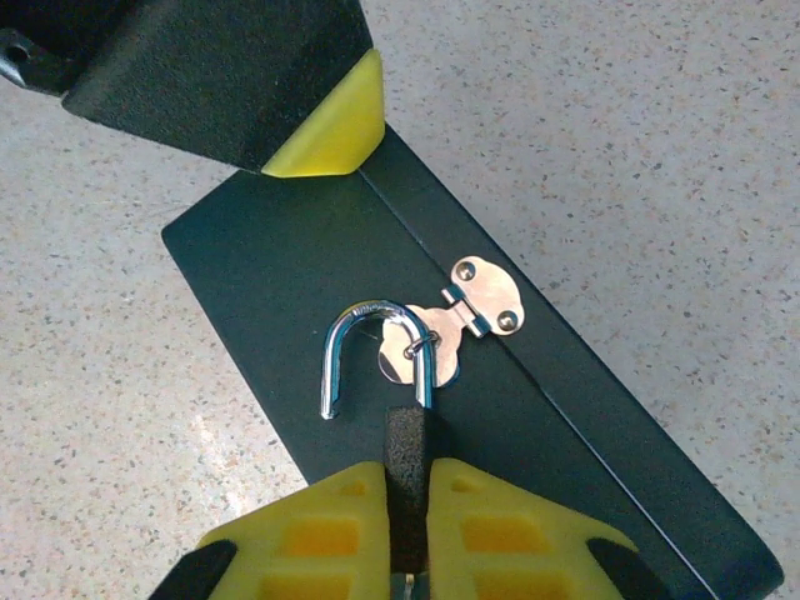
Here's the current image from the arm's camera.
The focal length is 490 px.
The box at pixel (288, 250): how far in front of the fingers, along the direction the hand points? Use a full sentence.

Depth-wise, along the approach, the box at pixel (288, 250) lies in front of the fingers by 6.1 cm.

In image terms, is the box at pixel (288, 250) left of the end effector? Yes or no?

yes

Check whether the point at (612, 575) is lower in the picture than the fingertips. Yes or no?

Yes.

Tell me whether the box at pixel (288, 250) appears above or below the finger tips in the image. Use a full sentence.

The box at pixel (288, 250) appears above the finger tips in the image.

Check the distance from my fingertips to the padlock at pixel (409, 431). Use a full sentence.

The padlock at pixel (409, 431) lies roughly 1.2 cm from the fingertips.

